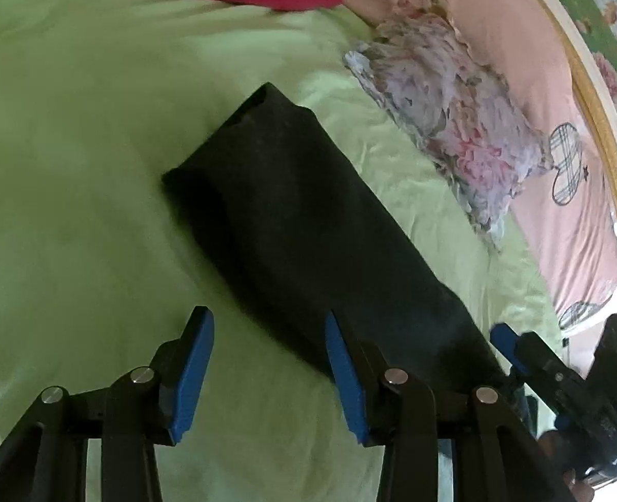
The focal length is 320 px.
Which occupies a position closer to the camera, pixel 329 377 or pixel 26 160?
pixel 26 160

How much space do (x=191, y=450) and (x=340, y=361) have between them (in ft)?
0.258

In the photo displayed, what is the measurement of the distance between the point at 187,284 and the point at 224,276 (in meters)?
0.022

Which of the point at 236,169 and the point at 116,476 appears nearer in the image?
the point at 116,476

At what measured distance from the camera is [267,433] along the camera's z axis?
13.8 cm

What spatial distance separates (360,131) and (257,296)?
0.263m

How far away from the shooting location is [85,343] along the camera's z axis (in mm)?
98

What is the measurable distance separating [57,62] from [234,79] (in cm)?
14.1

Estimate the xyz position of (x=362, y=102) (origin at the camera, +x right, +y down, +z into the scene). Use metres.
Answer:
(0.079, -0.201, 0.397)

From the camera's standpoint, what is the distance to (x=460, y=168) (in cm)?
50.4

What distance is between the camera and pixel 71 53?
12.5 cm

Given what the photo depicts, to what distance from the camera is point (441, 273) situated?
1.191ft

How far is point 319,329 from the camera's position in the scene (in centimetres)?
16.8

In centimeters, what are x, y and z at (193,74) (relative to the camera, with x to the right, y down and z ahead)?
(-8.2, -12.9, 19.4)

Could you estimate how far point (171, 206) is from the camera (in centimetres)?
14.9

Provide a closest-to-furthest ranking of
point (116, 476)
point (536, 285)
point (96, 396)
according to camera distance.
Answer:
1. point (116, 476)
2. point (96, 396)
3. point (536, 285)

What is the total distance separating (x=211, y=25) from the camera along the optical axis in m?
0.233

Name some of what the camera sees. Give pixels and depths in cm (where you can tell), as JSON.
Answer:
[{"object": "black pants", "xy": [306, 217]}, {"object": "floral pillow", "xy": [445, 115], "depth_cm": 46.1}, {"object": "green bed sheet", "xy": [19, 146], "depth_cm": 9.6}, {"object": "framed painting", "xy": [609, 17]}, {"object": "pink headboard", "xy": [506, 43], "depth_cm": 42.9}]
